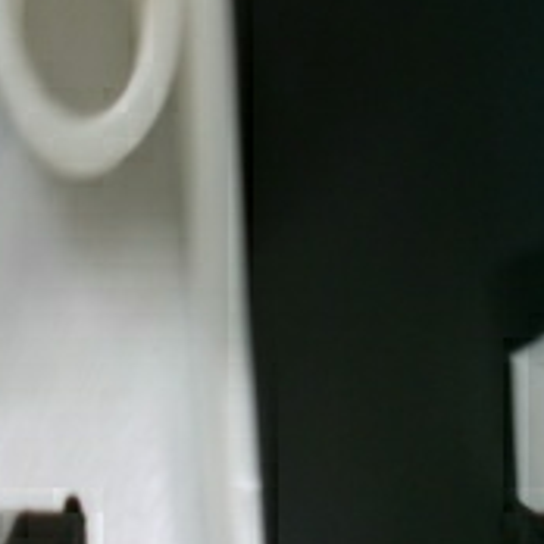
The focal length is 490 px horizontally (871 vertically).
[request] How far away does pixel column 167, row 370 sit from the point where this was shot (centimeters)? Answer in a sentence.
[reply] In camera coordinates, pixel column 167, row 370 has a depth of 12.6 centimeters.
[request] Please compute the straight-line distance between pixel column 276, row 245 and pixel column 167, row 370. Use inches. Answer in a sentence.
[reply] The distance from pixel column 276, row 245 to pixel column 167, row 370 is 1.4 inches.
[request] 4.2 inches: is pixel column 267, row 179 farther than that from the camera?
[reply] Yes
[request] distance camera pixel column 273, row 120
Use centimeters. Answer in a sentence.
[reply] Seen from the camera, pixel column 273, row 120 lies at a depth of 13.6 centimeters.
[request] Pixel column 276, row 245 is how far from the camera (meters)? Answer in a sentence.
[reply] The distance from the camera to pixel column 276, row 245 is 0.137 meters.
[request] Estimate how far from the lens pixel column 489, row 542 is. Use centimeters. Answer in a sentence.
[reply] The distance between the lens and pixel column 489, row 542 is 17.3 centimeters.
